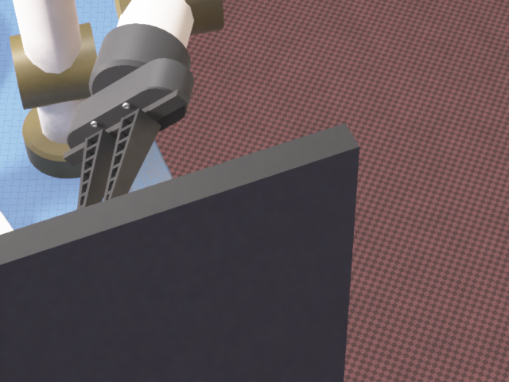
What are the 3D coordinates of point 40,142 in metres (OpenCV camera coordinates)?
(-0.213, -0.049, 1.292)

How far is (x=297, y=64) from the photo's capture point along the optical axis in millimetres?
2670

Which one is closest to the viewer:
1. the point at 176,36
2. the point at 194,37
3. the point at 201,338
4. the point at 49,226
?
the point at 49,226

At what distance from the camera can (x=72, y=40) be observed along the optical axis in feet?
3.90

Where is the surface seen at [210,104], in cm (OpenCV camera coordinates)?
(-8.9, -17.4, 260.4)

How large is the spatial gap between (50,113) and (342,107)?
1391 mm

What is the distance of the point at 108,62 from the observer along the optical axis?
36.13 inches

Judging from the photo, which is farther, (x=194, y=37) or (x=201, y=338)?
(x=194, y=37)

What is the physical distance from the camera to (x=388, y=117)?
8.444 ft

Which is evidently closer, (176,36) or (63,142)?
(176,36)

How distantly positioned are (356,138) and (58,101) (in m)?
1.36

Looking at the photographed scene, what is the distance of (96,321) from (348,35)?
2.01 meters

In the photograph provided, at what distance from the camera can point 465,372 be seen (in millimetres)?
2203

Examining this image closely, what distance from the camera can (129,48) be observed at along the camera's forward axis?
0.92m

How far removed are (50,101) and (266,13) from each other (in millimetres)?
1582

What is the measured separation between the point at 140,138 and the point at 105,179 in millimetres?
39

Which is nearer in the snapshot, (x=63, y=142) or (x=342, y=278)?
(x=342, y=278)

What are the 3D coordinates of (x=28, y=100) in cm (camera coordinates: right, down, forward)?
(-21.3, -8.5, 122.0)

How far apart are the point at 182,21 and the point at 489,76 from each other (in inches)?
69.21

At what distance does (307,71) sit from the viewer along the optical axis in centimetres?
265.8

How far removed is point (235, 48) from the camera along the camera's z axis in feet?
8.87

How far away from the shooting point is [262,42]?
8.900 ft

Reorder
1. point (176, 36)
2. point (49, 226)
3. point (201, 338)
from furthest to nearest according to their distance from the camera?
point (176, 36), point (201, 338), point (49, 226)
